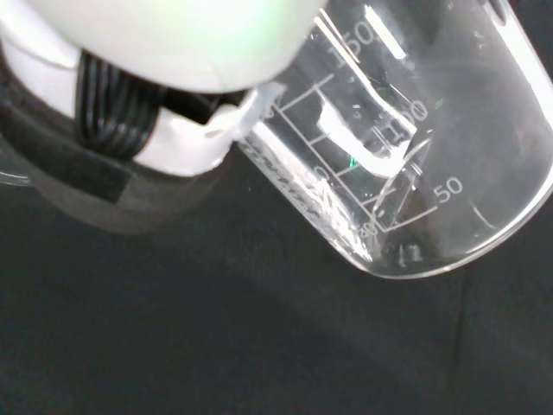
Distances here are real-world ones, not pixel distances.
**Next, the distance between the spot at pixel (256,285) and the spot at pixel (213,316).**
0.03 m

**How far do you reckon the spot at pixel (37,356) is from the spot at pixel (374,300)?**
0.17 m

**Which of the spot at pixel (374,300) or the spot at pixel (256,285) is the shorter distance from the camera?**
The spot at pixel (256,285)

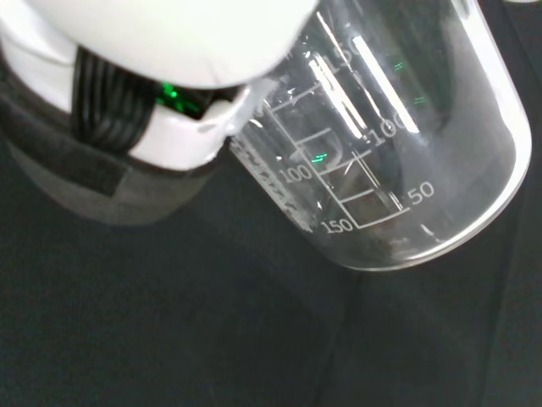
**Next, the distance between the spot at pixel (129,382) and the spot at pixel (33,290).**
0.06 m

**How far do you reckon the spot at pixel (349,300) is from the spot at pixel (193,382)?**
0.13 m

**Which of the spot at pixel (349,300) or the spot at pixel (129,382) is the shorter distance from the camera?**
The spot at pixel (129,382)

